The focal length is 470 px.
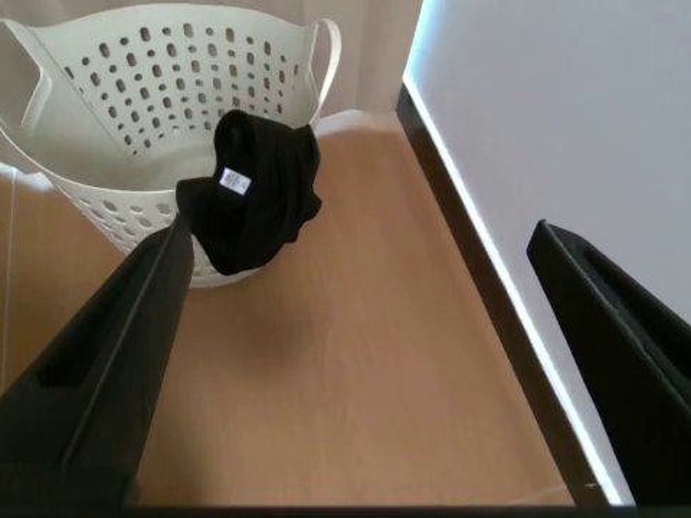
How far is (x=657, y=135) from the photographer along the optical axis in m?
0.463

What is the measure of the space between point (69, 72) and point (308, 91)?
14.19 inches

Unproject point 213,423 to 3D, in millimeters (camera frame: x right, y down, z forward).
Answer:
(-203, 255, 717)

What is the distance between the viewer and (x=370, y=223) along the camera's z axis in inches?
36.43

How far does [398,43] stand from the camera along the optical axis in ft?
2.901

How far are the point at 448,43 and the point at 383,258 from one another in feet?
1.270

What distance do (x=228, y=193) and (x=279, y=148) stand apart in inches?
3.14

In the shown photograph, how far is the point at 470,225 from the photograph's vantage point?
0.847m

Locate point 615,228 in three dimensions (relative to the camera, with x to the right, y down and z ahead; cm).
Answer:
(30.5, -3.5, 53.7)

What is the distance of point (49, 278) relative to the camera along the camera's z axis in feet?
2.685

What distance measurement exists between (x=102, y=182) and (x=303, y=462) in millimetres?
567

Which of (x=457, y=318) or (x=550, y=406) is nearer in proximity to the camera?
(x=550, y=406)

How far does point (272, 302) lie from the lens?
2.711ft

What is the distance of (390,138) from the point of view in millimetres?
1040

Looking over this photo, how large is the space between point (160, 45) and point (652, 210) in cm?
73.5

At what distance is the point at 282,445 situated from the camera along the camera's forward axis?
709mm

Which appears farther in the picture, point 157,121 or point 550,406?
point 157,121

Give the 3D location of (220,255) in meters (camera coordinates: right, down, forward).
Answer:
(-0.147, -0.004, 0.554)

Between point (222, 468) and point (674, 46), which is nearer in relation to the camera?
point (674, 46)

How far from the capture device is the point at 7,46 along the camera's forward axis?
0.607 meters

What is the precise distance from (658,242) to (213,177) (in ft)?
1.578

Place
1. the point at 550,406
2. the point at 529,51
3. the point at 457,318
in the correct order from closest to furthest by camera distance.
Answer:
the point at 529,51 → the point at 550,406 → the point at 457,318

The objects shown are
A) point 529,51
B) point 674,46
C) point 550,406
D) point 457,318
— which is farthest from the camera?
point 457,318
